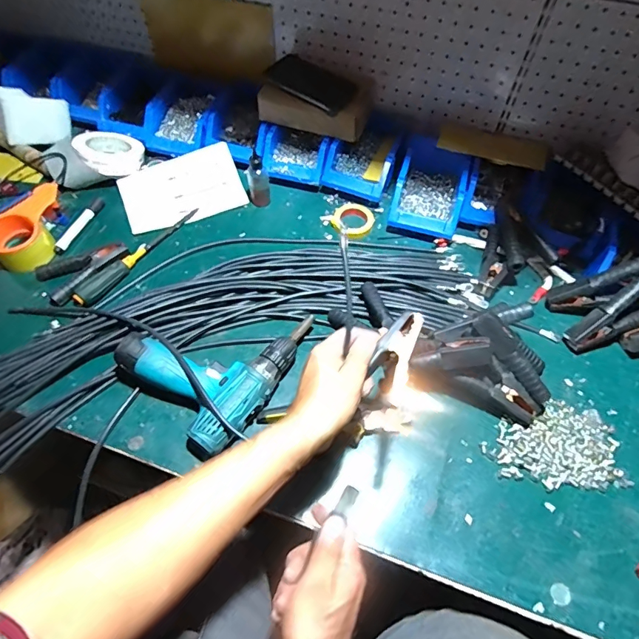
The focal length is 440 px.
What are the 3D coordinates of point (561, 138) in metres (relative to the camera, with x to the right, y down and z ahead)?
(0.428, -0.320, 0.776)

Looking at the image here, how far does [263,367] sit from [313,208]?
0.352 meters

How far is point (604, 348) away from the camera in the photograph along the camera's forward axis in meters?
0.660

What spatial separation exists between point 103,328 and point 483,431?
0.545m

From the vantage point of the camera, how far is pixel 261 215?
2.633 feet

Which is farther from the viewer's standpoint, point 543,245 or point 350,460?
point 543,245

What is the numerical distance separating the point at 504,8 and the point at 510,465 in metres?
0.657

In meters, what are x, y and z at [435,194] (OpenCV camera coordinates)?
(0.215, -0.231, 0.809)

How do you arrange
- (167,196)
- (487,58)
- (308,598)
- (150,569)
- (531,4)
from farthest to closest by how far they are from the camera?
(167,196) → (487,58) → (531,4) → (308,598) → (150,569)

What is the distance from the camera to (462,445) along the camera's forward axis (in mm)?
576

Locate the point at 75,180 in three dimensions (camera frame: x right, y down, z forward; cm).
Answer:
(-44.0, -25.2, 79.3)

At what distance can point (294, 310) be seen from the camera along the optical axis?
2.271 feet

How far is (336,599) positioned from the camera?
1.224 ft

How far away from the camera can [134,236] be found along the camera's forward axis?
0.767 meters

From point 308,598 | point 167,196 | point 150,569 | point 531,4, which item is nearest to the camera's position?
point 150,569

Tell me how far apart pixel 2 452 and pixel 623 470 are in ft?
2.582

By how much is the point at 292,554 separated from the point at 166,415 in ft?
0.868

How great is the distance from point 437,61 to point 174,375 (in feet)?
2.190

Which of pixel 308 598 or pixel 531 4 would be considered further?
pixel 531 4

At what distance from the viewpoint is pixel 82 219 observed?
0.769m

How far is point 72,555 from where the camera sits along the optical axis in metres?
0.319

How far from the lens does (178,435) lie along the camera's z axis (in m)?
0.580

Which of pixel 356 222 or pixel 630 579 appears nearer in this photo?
pixel 630 579
